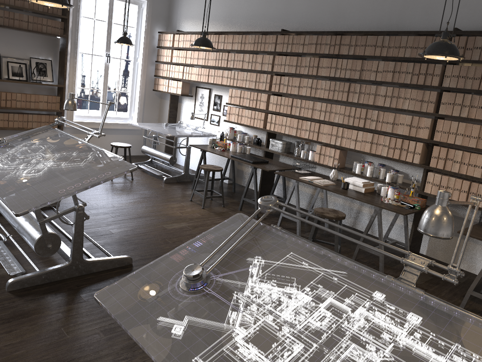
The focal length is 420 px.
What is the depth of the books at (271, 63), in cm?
596.7
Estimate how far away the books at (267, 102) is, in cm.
606.0
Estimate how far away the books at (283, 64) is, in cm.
579.9
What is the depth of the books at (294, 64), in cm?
565.5
